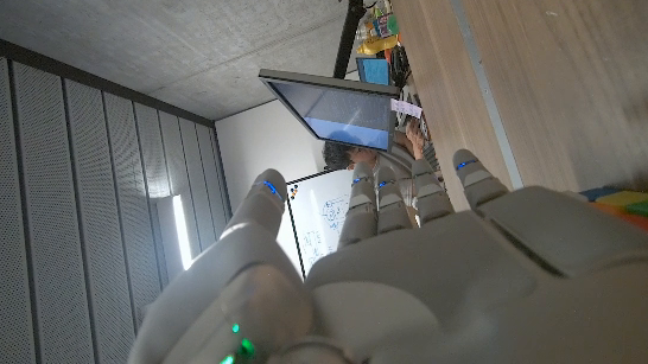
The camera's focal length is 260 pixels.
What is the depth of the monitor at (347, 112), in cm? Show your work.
Physical size ~ 35.5 cm
Endpoints: (282, 103), (394, 119)
Size in the image = sqrt((394 - 282)**2 + (119 - 103)**2) = 113 px
Depth = focal length * physical size / size in the image = 260 * 35.5 / 113 = 81.7 cm
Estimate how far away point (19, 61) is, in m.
1.204
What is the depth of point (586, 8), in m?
0.129
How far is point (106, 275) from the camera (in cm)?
131.1
